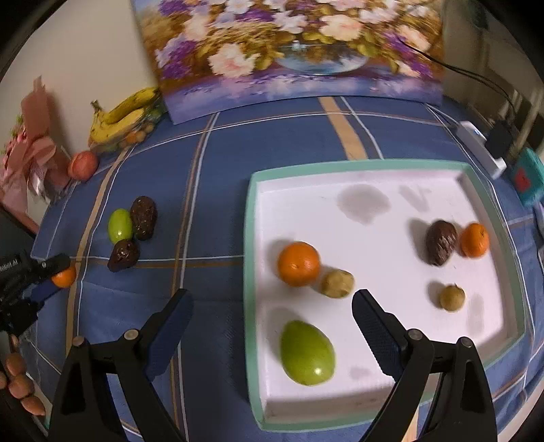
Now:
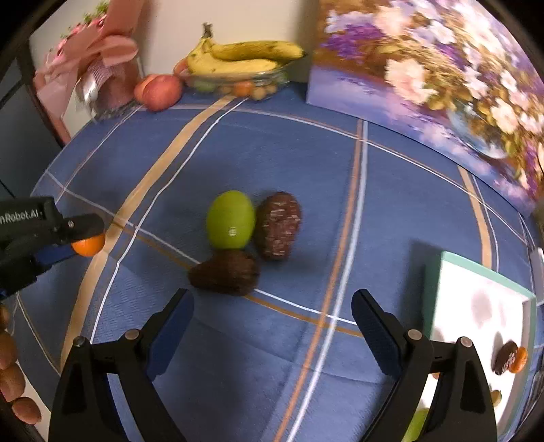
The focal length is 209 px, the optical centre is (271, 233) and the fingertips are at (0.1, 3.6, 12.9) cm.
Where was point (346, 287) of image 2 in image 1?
[189, 236]
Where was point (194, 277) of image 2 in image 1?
[110, 267]
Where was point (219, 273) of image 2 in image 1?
[115, 257]
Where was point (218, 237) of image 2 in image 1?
[114, 238]
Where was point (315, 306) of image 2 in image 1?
[172, 256]
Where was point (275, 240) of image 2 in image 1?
[138, 226]
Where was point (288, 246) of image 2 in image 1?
[147, 227]
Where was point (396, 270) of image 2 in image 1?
[229, 208]
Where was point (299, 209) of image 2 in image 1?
[150, 202]
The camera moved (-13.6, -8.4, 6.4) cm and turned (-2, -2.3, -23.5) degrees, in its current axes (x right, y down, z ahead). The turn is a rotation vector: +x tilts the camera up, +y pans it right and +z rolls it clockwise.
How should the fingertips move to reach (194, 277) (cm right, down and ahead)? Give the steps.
Match in image 1: (110, 267)
Lens distortion: too large to triangulate
Estimated depth ≈ 15.0 cm
Right of the camera ≈ -5.8 cm
Down from the camera ≈ 3.4 cm
From the fingertips = (right, down, depth) - fingertips = (-5.8, 3.4, 15.0) - (0.1, 3.6, 12.9) = (-5.9, -0.2, 2.1) cm
If I closed now, would that point be between the fingertips? no
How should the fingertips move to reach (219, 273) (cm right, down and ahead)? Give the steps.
Match in image 1: (115, 257)
Lens distortion: too large to triangulate
Estimated depth ≈ 14.2 cm
Right of the camera = (x - centre x) · depth / focal length = (219 - 271) · 14.2 / 209 = -3.5 cm
Down from the camera = (y - centre y) · depth / focal length = (273 - 233) · 14.2 / 209 = 2.7 cm
From the fingertips = (right, down, depth) - fingertips = (-3.5, 2.7, 14.2) - (0.1, 3.6, 12.9) = (-3.6, -0.9, 1.3) cm
If I closed now, would that point be between the fingertips? maybe
